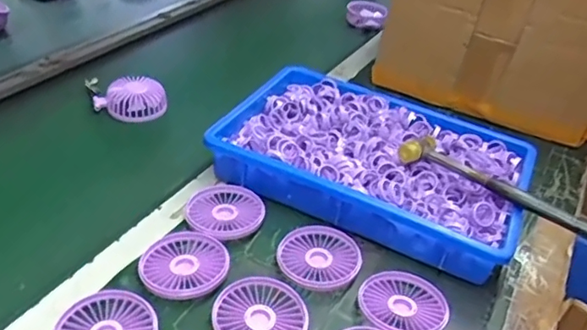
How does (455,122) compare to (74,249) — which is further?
(74,249)

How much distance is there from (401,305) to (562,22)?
0.47 m

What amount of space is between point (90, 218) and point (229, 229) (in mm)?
429

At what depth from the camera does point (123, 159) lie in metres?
0.96

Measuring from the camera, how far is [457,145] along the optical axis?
2.401ft

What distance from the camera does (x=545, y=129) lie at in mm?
890

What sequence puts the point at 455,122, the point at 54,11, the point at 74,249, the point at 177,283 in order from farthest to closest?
1. the point at 54,11
2. the point at 74,249
3. the point at 455,122
4. the point at 177,283

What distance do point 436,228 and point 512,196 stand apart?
0.372 ft

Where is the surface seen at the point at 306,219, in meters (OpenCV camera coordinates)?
(0.015, 0.064, 0.661)

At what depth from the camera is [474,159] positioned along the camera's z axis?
2.307 feet

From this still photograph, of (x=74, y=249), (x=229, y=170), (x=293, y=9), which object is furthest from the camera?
(x=293, y=9)

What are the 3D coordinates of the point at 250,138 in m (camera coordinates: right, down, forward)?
(-0.052, -0.032, 0.681)

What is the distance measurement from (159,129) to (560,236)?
65.2 cm

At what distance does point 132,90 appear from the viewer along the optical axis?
81.8cm

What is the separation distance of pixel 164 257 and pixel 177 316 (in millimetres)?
67

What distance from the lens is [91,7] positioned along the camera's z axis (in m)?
1.25

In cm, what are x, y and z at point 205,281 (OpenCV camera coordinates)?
(-8.7, 11.4, 55.1)

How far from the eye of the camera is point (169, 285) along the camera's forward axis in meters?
0.54

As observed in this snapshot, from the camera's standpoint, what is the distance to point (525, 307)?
59.5cm

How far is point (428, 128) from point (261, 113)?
0.738 feet

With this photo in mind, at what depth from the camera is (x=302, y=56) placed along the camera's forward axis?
1.36 m

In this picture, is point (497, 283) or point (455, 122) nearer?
point (497, 283)

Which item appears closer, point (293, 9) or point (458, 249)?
point (458, 249)
